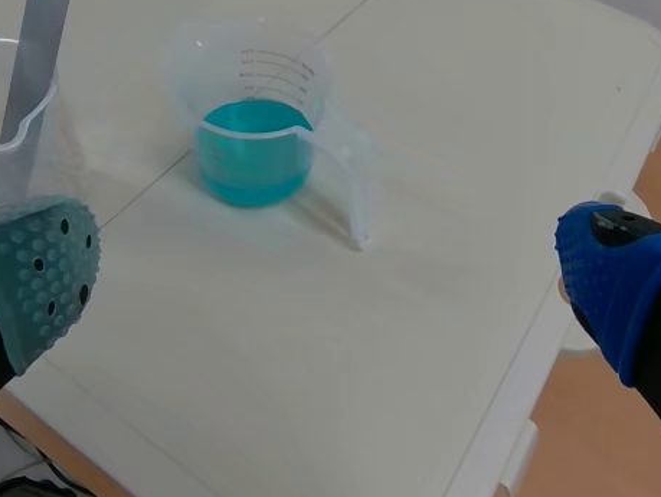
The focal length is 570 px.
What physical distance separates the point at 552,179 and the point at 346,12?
229 mm

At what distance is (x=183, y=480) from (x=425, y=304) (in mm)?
159

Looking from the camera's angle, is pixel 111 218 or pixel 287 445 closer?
pixel 287 445

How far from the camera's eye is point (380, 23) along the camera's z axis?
18.47 inches

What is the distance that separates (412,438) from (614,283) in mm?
227

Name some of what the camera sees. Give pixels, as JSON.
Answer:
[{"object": "blue beaker", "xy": [251, 131]}]

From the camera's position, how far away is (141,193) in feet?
1.221

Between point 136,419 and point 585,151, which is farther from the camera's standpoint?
point 585,151

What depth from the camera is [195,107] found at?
1.177 ft

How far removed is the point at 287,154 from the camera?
0.324m

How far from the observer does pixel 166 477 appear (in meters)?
0.288

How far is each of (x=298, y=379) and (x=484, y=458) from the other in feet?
0.348

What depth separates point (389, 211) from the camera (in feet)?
1.221

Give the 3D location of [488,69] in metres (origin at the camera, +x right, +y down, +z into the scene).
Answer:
(0.130, -0.147, 0.446)

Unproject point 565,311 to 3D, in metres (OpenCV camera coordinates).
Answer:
(0.144, 0.039, 0.339)

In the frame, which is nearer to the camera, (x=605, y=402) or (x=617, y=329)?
(x=617, y=329)

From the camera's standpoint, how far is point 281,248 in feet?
1.165

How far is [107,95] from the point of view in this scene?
1.360ft
